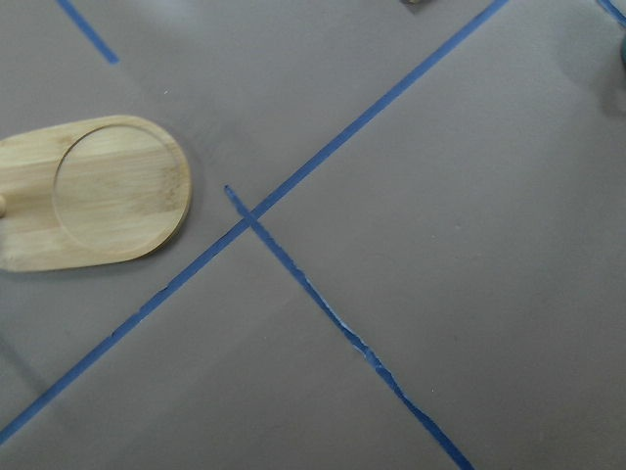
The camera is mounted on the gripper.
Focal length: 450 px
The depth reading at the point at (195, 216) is 17.1 in.
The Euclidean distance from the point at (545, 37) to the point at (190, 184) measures 14.8 in.
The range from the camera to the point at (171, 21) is 17.9 in.
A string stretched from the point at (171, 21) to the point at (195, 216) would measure 7.9 in.
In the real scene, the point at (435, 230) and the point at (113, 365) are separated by 12.8 in, point to point.
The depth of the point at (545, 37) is 17.6 in.
